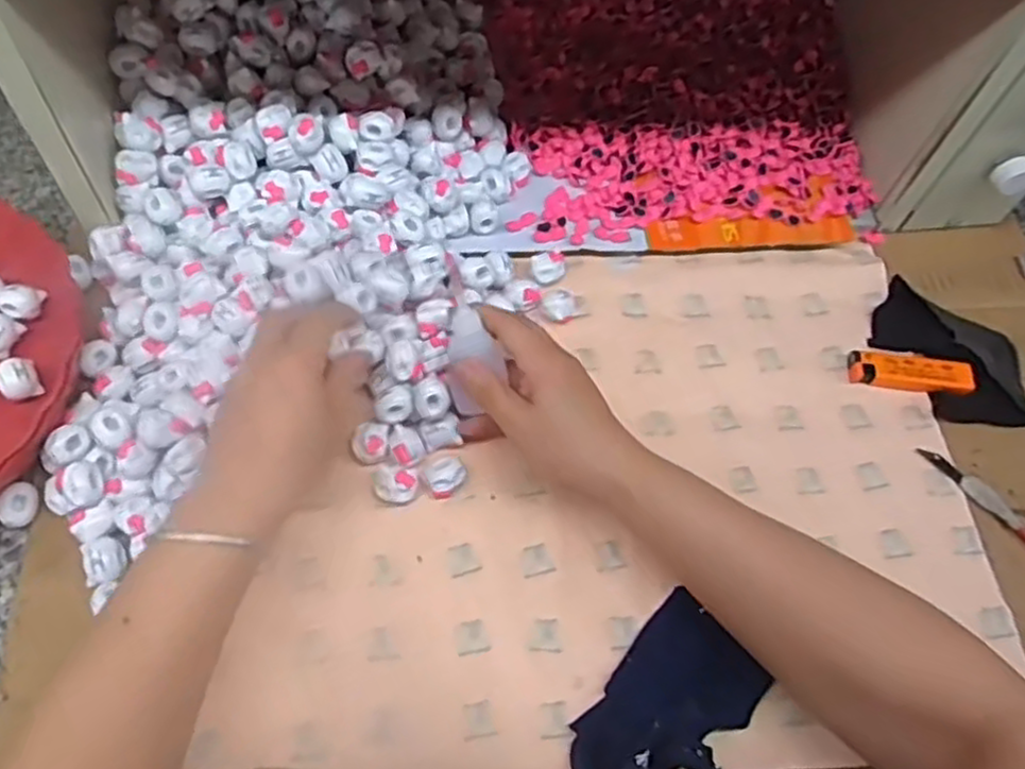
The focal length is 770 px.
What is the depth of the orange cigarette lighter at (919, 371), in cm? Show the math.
Opposite edges: (847, 366), (974, 378)
Physical size ≈ 8.9 cm
Size in pixels = √((974 - 847)² + (378 - 366)²) = 128 px
Depth = focal length · physical size / size in pixels = 770 · 8.9 / 128 = 53.5 cm
